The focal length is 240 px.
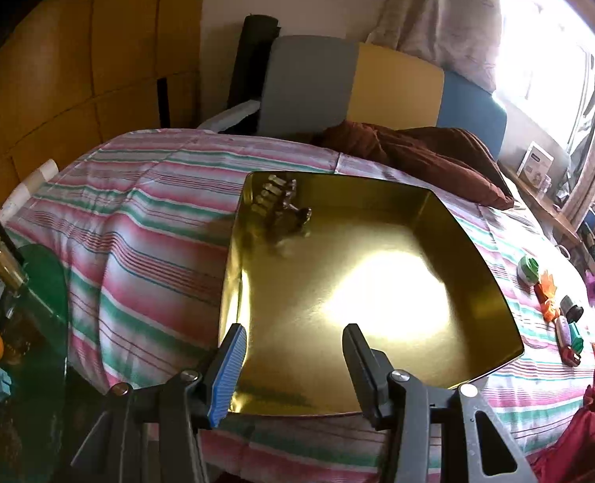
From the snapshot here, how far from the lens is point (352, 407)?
0.528ft

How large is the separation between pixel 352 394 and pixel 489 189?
1.795 ft

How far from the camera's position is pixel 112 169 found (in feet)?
1.370

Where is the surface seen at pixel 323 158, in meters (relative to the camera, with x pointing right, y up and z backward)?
(0.052, 0.172, -0.477)

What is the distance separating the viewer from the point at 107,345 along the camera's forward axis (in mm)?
161

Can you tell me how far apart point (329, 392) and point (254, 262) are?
0.510 feet

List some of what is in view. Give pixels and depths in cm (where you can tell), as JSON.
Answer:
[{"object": "gold tray", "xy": [476, 264], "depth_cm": 23.4}, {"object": "glass side table", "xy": [23, 324]}, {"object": "toys", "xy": [564, 316]}, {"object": "brown blanket", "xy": [422, 155], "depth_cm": 47.7}]

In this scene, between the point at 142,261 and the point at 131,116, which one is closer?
the point at 142,261

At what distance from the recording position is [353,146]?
509 millimetres

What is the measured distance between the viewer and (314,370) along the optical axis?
183 millimetres

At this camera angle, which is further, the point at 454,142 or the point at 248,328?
the point at 454,142

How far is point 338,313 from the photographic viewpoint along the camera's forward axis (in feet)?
0.744

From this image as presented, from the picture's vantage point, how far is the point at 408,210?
0.353m

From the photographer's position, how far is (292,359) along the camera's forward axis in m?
0.189

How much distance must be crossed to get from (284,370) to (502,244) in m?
0.491

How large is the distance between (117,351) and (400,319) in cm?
28.4

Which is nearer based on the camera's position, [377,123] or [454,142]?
[454,142]

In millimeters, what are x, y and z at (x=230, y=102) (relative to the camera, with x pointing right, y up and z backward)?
(-333, 710, -1051)
